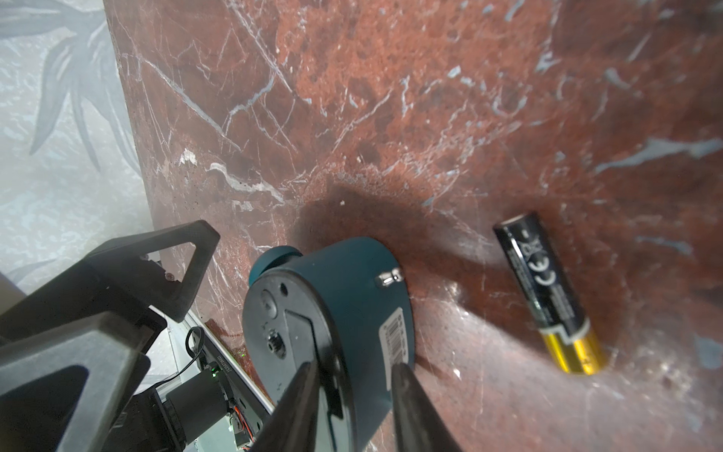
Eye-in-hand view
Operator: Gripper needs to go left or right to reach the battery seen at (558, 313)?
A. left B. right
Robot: B. right
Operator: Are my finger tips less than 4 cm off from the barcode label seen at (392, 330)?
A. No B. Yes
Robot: B. Yes
